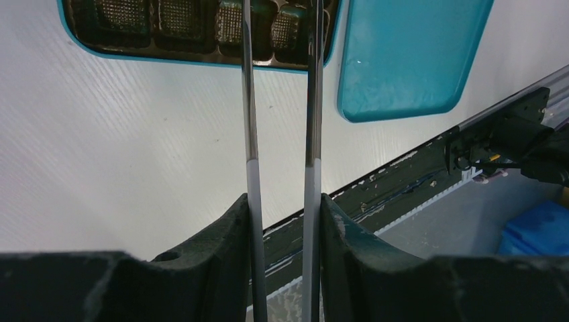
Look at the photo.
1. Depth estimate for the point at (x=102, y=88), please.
Looks like 23.5 cm.
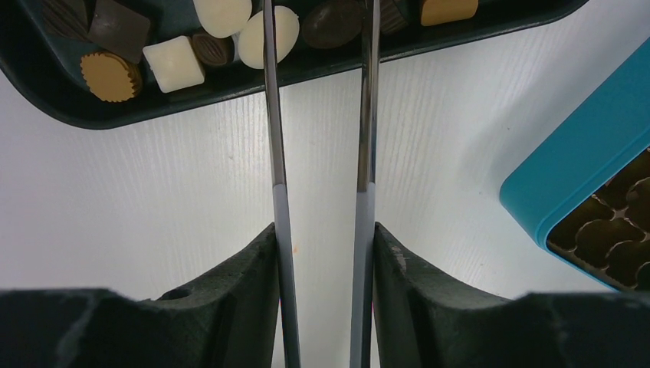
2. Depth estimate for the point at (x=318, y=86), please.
Looks like 22.1 cm.
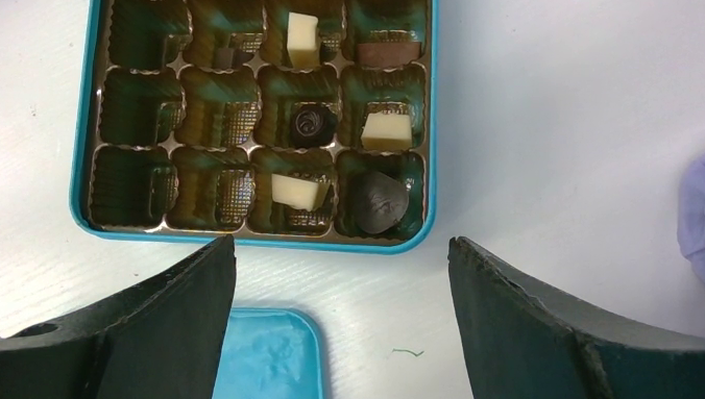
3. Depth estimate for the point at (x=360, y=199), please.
Looks like 24.0 cm.
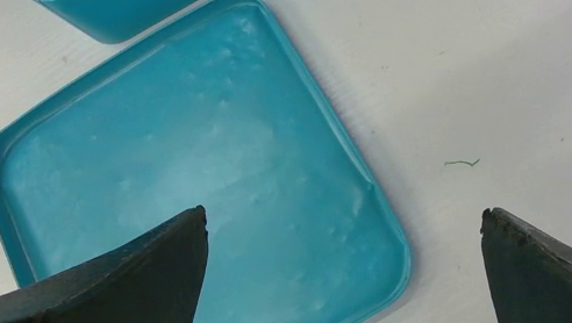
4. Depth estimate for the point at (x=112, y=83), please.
Looks like 29.5 cm.
